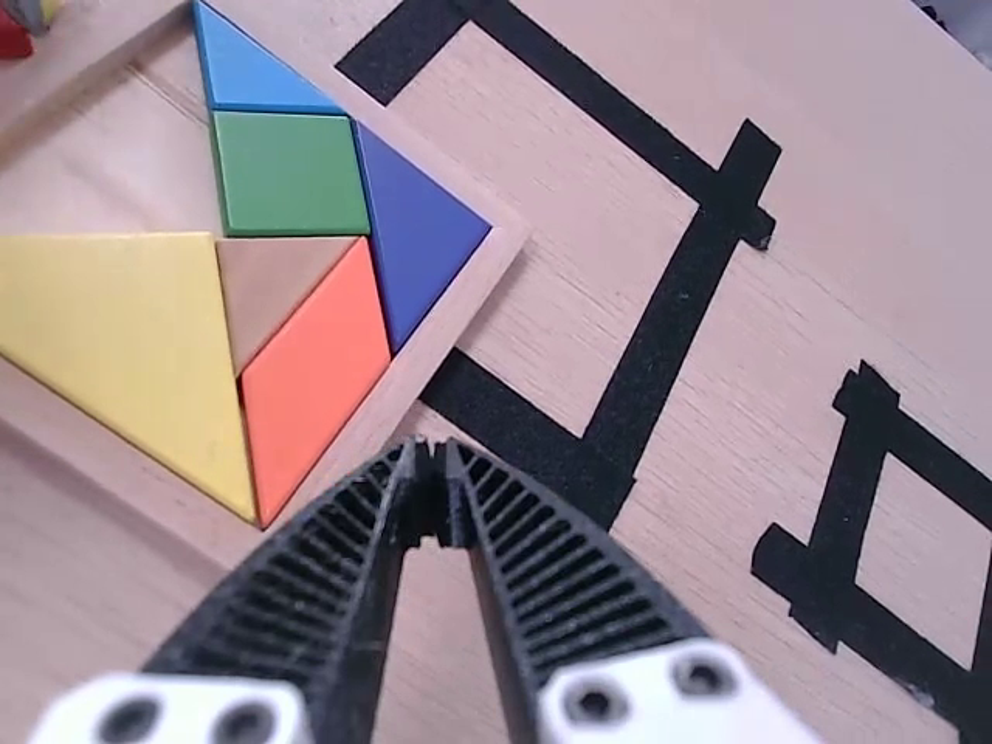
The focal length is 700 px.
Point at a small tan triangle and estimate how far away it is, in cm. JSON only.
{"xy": [270, 275], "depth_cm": 17.0}
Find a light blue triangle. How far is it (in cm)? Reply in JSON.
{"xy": [245, 78], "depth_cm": 18.8}
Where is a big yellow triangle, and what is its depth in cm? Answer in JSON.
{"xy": [112, 318], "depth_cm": 15.4}
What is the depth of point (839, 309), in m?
0.254
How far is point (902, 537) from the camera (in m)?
0.229
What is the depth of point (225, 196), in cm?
17.4
